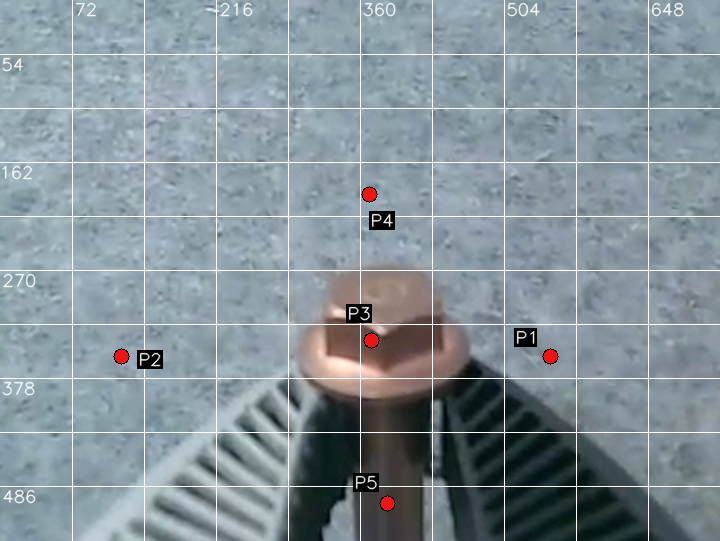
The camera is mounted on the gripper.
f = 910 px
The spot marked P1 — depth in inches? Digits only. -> 9.7
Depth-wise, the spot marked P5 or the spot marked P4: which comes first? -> spot marked P5
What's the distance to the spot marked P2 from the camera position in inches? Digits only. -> 9.4
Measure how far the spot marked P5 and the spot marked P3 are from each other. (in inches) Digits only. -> 1.0
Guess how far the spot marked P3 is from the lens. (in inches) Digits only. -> 4.6
